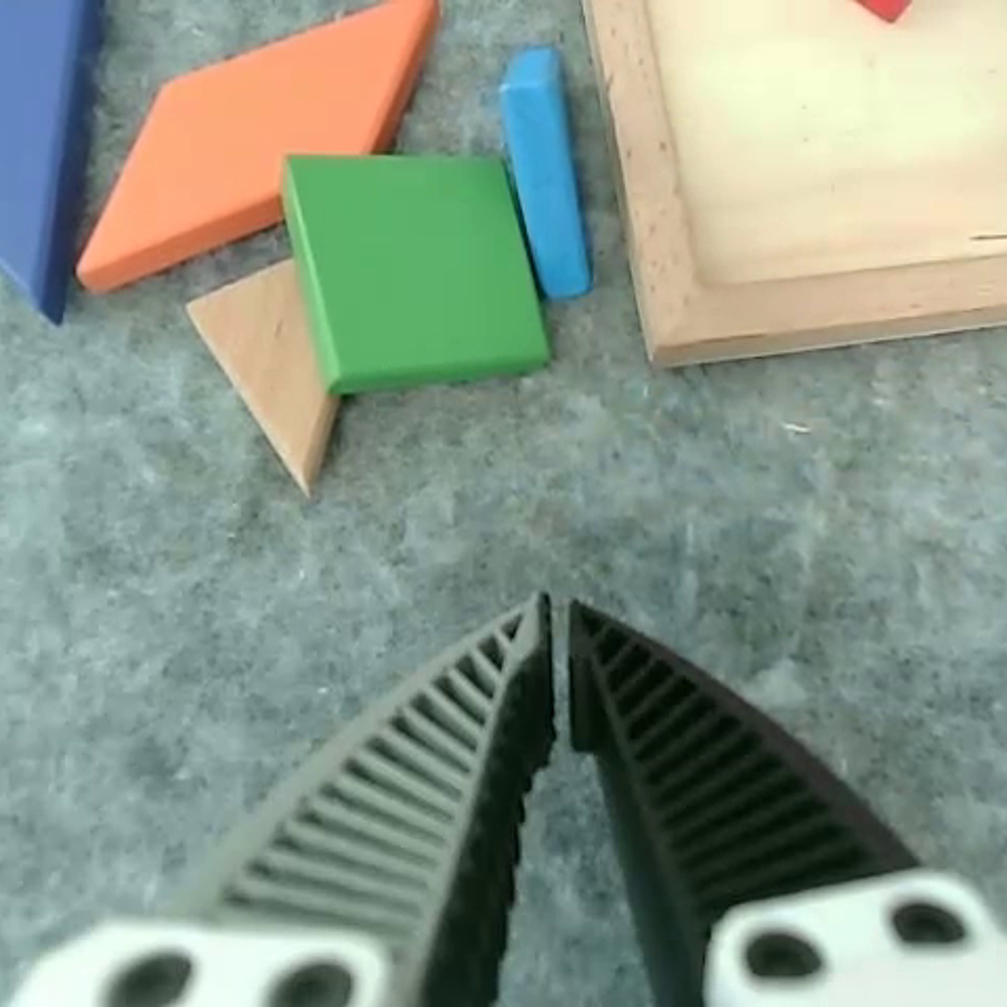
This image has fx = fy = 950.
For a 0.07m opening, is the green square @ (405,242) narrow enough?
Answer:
yes
